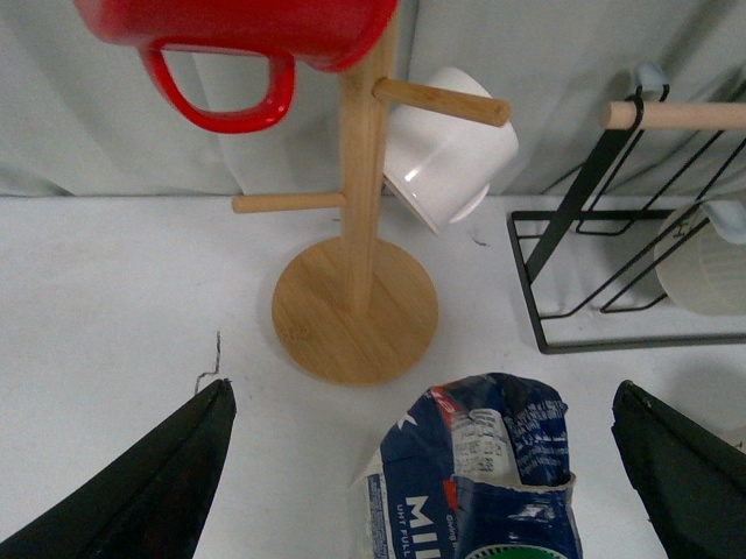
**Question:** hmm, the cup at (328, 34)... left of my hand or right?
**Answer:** left

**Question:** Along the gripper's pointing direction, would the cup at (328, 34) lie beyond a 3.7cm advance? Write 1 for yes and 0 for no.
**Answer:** 1

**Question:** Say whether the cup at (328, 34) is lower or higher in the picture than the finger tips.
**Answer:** higher

